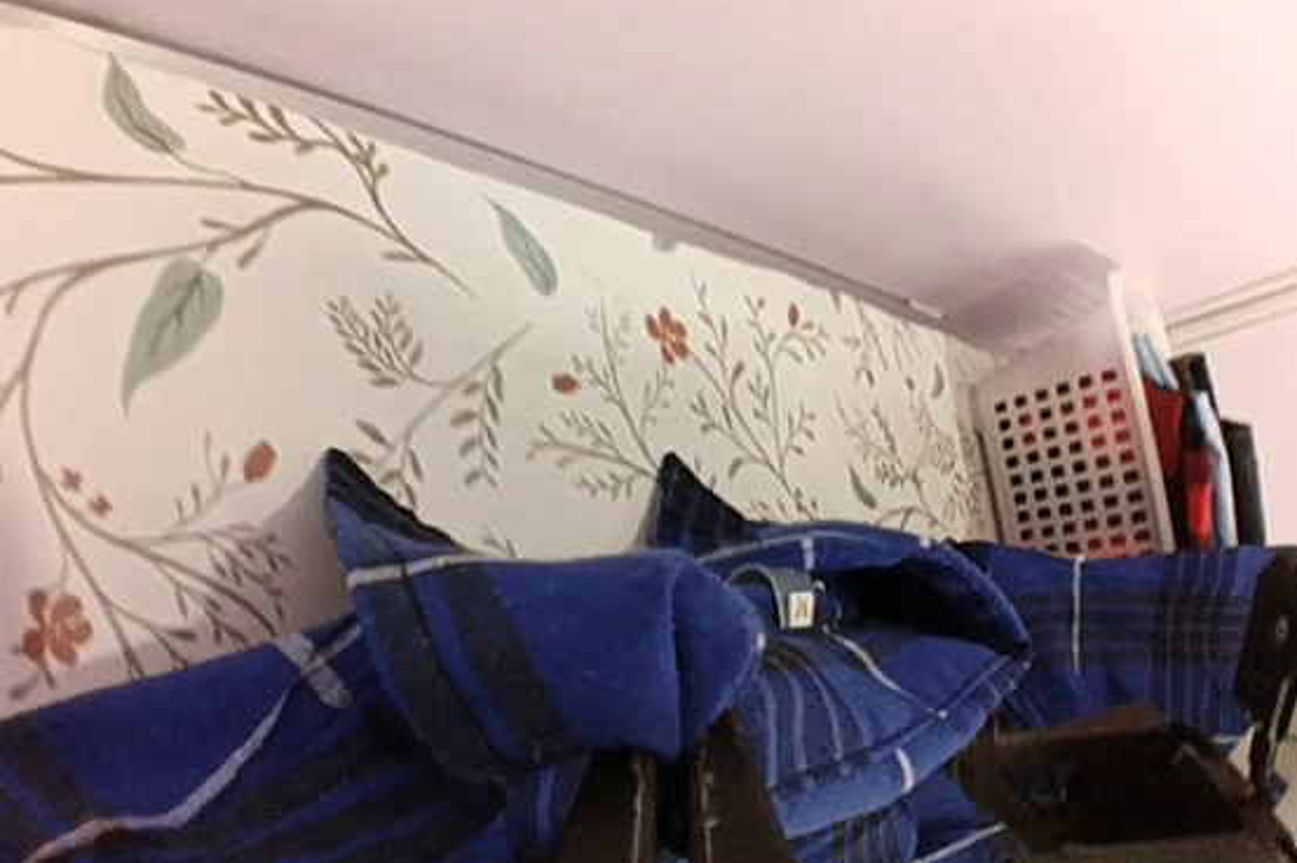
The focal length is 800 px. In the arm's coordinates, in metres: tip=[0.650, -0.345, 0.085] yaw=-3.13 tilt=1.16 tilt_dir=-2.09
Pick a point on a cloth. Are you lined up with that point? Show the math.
Cloth: pixel (465, 749)
Going straight down, the gripper lands at: (395, 703)
Gap right in the image ≈ -0.018 m (measured parallel to the ground, though from here the point appears right of the landing spot)
Gap up in the image ≈ -0.004 m
Image right, in the arm's axes = (cos(yaw), sin(yaw)) = (cos(-3.13), sin(-3.13)) = (-1.000, -0.012)
Image up, in the arm's axes = (-sin(yaw), cos(yaw)) = (0.012, -1.000)
Move = gap right × image right + gap up × image up = -0.018 × (-1.000, -0.012) + (-0.004) × (0.012, -1.000) = (0.018, 0.004) m
New position = tip + move = (0.650, -0.345) + (0.018, 0.004) = (0.668, -0.341) m
Length of the move = √(0.018² + 0.004²) = 0.018 m
Lined up (within 0.02 m)? 0.018 < 0.02, so yes
